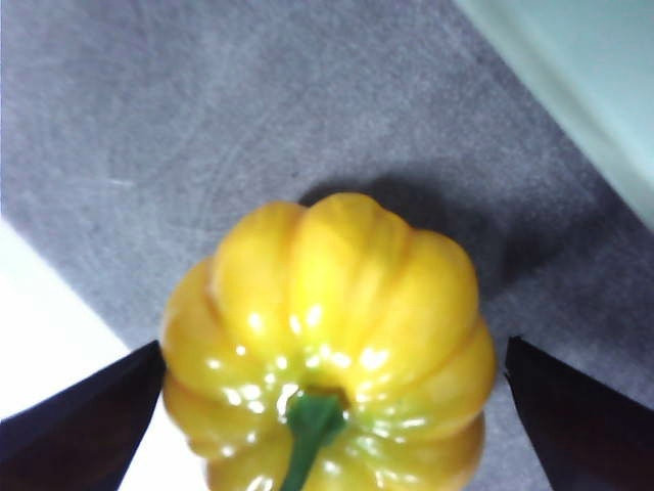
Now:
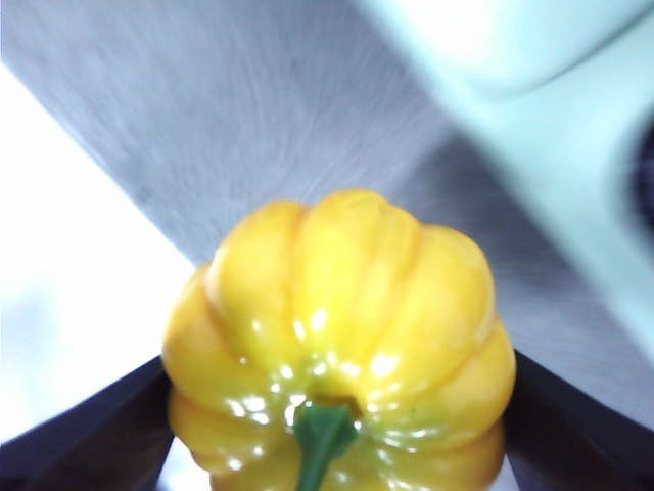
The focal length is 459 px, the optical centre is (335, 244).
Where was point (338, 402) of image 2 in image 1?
moved
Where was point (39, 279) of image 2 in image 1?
out of view
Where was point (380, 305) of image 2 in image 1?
moved
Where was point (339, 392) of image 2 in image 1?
moved
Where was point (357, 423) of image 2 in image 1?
moved
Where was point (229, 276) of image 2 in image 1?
moved
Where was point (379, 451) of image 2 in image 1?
moved
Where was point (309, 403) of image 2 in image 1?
moved
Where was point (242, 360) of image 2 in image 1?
moved
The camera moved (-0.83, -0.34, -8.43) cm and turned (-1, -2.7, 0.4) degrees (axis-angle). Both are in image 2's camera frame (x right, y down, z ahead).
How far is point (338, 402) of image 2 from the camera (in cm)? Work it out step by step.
Match in image 1: it moved, so can't triangulate
Depth by eye ≈ 8.7 cm
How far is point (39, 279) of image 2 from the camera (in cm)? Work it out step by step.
Match in image 1: out of view, so can't triangulate
Depth by eye ≈ 27.5 cm
